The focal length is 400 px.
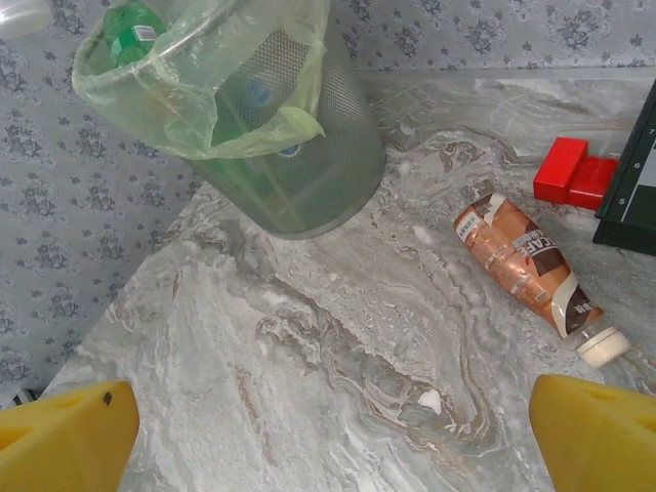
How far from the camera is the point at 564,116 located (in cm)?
45.1

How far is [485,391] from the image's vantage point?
0.338 m

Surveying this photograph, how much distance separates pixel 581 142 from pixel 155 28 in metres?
0.438

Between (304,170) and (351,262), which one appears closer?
(304,170)

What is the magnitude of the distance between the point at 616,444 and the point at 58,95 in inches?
28.10

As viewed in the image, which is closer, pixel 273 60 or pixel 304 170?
pixel 273 60

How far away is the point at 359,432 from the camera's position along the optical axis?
1.201 ft

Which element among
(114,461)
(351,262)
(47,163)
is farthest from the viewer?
(47,163)

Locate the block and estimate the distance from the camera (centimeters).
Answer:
(572, 172), 37.8 centimeters

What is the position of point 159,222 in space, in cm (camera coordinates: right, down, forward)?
(-31.4, -4.3, 73.8)

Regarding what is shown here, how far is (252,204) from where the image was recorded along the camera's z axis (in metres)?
0.475

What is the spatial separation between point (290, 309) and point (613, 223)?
0.332 m

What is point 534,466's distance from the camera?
29.6 cm

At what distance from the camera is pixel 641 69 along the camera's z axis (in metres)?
0.446

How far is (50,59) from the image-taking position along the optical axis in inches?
21.80

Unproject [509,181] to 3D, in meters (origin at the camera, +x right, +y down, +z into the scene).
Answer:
(0.198, -0.071, 0.437)

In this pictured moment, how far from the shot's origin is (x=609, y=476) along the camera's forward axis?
0.069 meters

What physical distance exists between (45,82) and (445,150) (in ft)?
1.830
